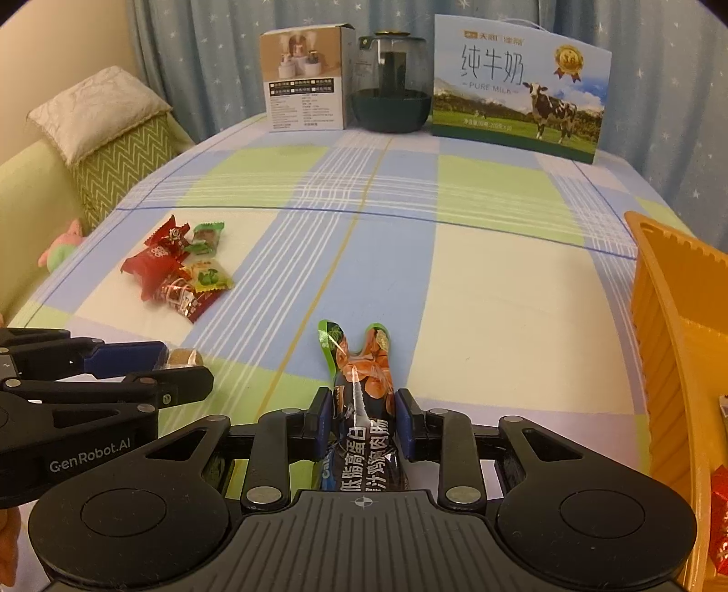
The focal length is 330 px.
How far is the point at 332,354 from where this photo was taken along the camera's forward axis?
0.172 meters

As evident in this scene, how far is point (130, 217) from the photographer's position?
34.6 cm

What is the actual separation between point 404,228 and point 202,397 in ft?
0.687

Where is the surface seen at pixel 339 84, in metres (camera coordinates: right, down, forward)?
(-0.036, -0.361, 0.448)

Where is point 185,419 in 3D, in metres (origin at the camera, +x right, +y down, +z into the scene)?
(-0.100, 0.059, 0.170)

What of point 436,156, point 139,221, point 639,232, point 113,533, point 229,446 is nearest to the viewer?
point 113,533

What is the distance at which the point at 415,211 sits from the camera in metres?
0.307

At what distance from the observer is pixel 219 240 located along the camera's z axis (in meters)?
0.291

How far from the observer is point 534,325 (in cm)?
20.8

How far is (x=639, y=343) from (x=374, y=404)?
0.200 m

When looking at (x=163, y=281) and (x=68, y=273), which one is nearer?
(x=163, y=281)

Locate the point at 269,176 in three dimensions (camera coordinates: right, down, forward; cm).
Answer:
(-11.1, -16.5, 37.7)

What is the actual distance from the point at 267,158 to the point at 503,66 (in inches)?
14.49

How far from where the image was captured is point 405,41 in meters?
0.383

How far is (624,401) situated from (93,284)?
0.447m

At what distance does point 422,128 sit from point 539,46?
246 millimetres

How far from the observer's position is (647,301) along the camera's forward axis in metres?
0.165

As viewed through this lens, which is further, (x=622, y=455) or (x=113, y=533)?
(x=622, y=455)

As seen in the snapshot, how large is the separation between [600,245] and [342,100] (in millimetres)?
428

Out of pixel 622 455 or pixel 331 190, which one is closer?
pixel 622 455

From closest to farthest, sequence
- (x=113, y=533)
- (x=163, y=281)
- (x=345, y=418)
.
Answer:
(x=113, y=533) → (x=345, y=418) → (x=163, y=281)

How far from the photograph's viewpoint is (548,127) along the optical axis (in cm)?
41.1

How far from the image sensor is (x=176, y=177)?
0.412 metres
